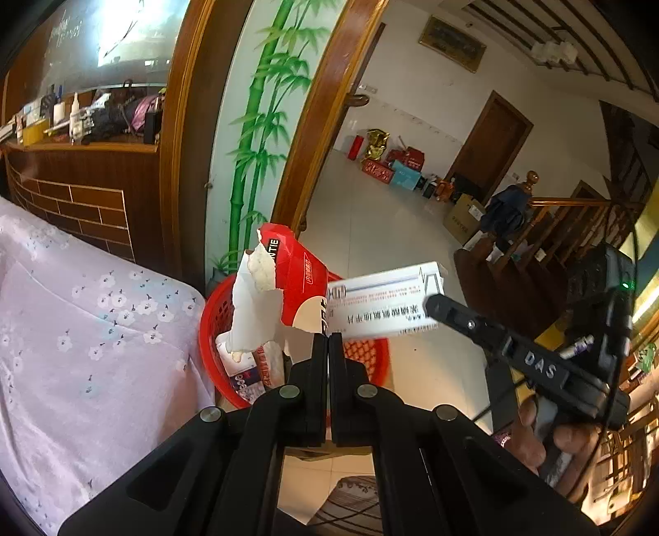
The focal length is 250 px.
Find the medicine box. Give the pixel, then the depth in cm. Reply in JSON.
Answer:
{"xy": [383, 305], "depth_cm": 13.5}

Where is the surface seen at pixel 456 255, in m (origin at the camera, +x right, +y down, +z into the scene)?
(1.367, -0.201, 2.444)

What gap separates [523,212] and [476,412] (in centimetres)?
171.0

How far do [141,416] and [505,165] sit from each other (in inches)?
199.02

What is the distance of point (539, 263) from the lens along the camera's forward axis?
2032mm

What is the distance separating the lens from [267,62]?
0.356 metres

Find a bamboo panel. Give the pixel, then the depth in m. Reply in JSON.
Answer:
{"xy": [247, 136], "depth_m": 0.470}

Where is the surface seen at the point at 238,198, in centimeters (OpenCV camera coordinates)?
(-22.1, -18.5, 57.7)

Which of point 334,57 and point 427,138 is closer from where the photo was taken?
point 334,57

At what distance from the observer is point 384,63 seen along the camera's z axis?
266.9cm

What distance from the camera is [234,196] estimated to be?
573mm

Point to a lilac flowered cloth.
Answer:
[82, 330]

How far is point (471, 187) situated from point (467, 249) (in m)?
1.819

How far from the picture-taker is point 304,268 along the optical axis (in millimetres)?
123

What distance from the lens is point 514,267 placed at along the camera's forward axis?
88.22 inches

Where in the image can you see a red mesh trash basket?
[212, 326]

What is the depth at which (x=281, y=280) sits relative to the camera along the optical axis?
11.7cm

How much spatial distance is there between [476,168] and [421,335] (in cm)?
355.4

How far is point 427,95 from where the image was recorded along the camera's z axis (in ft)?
9.535

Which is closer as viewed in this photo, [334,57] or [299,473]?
[334,57]

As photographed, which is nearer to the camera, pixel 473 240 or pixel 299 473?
pixel 299 473
